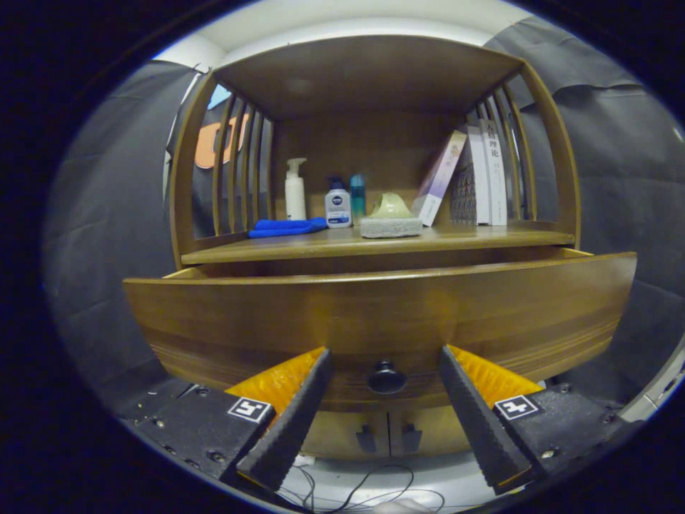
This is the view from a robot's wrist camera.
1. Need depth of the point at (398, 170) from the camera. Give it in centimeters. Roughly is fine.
~53 centimeters.
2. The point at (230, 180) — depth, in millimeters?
~389 millimeters.
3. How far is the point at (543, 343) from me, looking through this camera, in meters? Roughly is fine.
~0.13 meters.
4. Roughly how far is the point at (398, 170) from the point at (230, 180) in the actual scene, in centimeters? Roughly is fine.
~40 centimeters.
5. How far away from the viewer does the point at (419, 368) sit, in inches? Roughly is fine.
~6 inches.
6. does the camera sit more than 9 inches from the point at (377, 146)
Yes.
